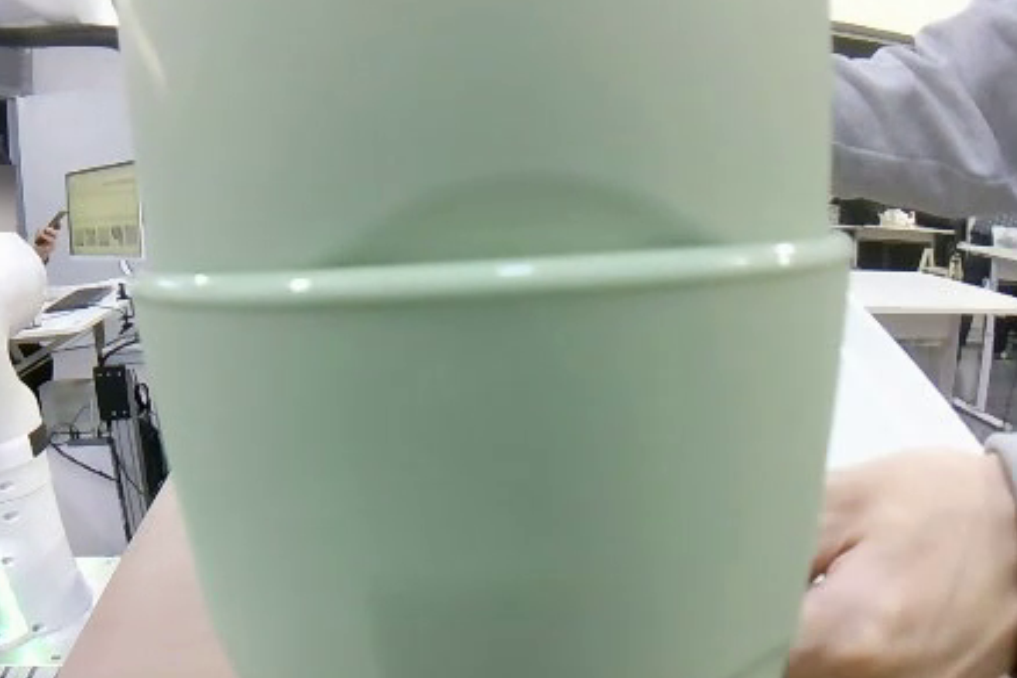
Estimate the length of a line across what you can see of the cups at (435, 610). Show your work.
Real size ≈ 5.6 cm
Endpoints: (216, 623), (801, 590)
Size in pixels = √((801 − 216)² + (623 − 590)²) = 586 px
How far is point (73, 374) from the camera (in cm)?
253.1
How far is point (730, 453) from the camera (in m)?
0.061
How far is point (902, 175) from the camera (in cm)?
52.1
